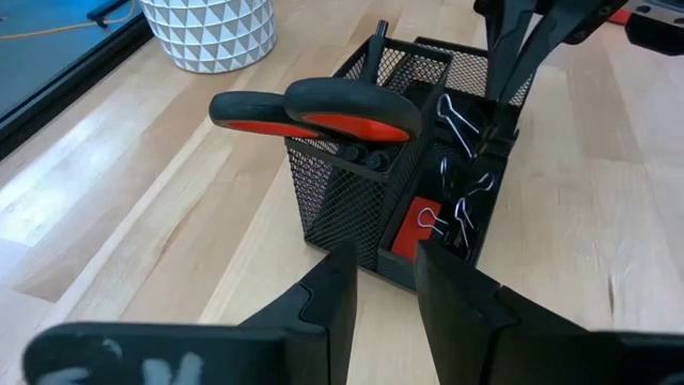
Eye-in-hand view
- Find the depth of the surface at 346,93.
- 93 millimeters
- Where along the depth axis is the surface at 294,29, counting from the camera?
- 429 millimeters
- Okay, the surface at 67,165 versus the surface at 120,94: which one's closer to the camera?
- The surface at 67,165
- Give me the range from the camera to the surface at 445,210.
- 240 millimeters
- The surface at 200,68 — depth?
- 366 millimeters
